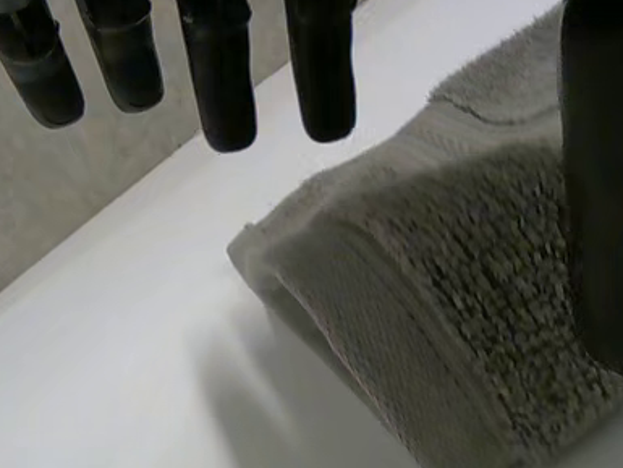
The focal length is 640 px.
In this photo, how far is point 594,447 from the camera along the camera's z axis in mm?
131

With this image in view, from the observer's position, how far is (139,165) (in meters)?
0.660

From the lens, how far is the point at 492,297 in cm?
13.3

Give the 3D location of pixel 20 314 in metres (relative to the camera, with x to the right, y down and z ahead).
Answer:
(-0.231, 0.065, 0.503)

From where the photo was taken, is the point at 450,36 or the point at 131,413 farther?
the point at 450,36

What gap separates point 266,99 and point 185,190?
0.142 meters

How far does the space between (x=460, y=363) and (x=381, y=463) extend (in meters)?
0.044

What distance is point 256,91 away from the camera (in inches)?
25.41

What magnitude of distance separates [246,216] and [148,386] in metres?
0.121

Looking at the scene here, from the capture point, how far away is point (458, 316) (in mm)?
132

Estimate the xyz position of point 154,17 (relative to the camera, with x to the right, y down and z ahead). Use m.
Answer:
(-0.151, -0.208, 0.633)

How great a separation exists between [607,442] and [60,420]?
0.822 feet

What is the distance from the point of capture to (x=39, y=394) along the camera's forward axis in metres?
0.339

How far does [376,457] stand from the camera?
0.161 metres

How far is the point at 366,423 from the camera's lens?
0.173 metres

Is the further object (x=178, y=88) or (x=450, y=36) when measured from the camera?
(x=178, y=88)

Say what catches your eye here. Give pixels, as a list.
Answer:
- towel [452, 316]

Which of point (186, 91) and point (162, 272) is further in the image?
point (186, 91)
